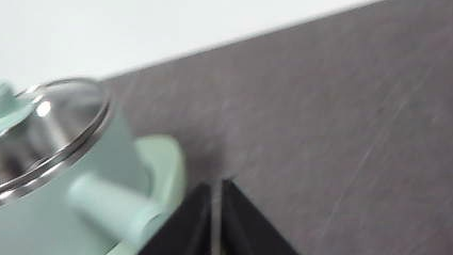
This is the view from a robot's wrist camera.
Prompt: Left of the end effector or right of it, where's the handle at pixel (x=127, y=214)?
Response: Left

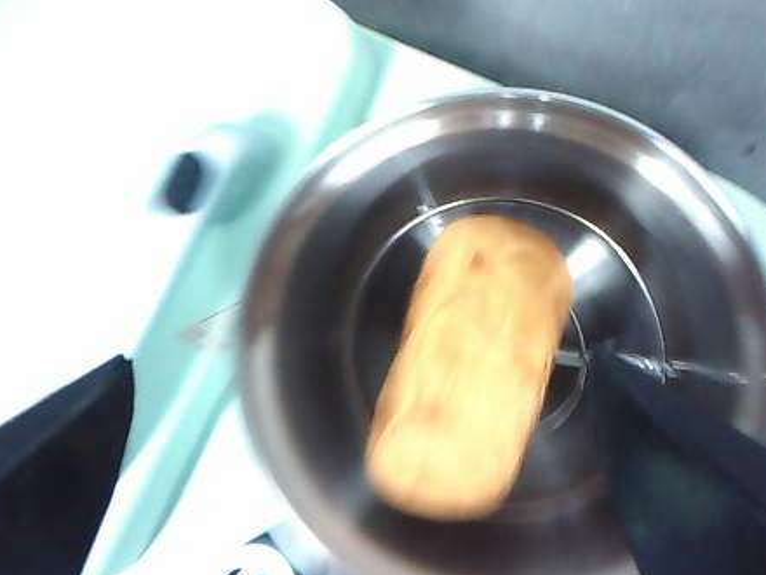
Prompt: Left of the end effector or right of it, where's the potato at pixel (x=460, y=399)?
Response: Right

